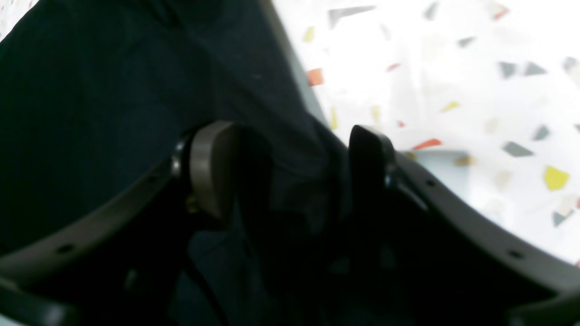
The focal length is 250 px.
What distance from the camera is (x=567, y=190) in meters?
0.110

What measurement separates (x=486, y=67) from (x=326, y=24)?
0.263 ft

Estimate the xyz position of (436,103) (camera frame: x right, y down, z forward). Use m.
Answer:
(0.072, -0.030, 0.123)

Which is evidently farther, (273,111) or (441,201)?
(273,111)

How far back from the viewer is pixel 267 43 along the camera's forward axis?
0.132 meters

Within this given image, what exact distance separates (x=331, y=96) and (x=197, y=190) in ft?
0.295

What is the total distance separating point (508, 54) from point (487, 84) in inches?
0.56

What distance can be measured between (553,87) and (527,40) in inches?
0.92

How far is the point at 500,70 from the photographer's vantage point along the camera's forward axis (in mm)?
111

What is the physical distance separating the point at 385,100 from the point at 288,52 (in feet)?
0.191

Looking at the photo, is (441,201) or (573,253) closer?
(441,201)

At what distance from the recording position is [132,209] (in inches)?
2.58

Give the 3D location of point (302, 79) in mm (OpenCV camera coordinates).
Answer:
(6, -46, 134)

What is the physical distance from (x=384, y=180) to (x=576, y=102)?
0.327ft

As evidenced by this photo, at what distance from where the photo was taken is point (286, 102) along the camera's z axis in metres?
0.127

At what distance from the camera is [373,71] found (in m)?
0.130

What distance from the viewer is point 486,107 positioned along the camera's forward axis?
0.379ft

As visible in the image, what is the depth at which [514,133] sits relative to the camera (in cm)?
11.3

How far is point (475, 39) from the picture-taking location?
0.113 meters

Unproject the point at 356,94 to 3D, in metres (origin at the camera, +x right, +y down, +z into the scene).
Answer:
(0.036, -0.037, 0.135)
